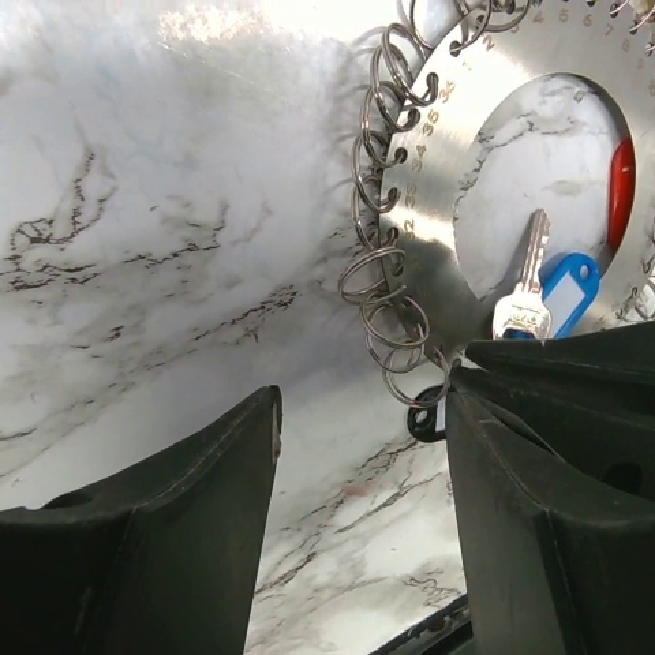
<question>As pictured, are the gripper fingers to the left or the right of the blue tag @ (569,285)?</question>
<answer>Left</answer>
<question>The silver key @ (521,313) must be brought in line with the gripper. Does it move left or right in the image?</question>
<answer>Left</answer>
